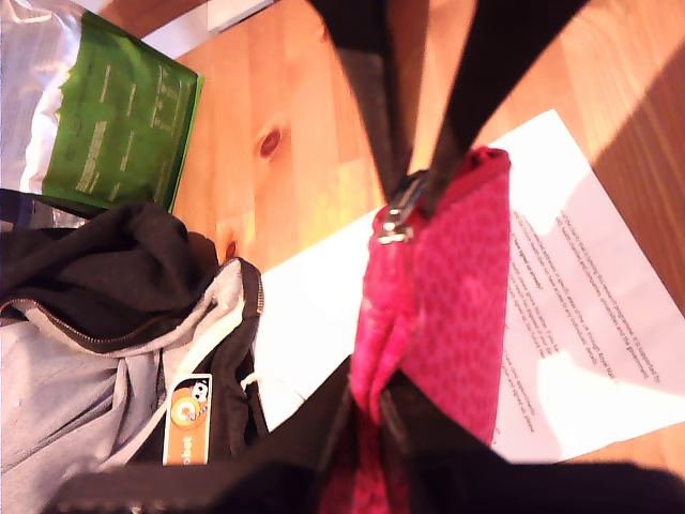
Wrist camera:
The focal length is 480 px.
Looking at this photo, what's the depth of pixel (75, 65), in cm? Digits only. -> 41.4
What distance separates pixel (344, 248) from the camera, in cm? Digits only. -> 39.8
What's the depth to pixel (73, 192), in cm? Digits only. -> 42.1
Guess how far pixel (599, 306) is from the lens. (in cm) Digits only. -> 30.0
distance pixel (599, 306) and pixel (73, 192)
(in cm) Digits only. -> 42.1
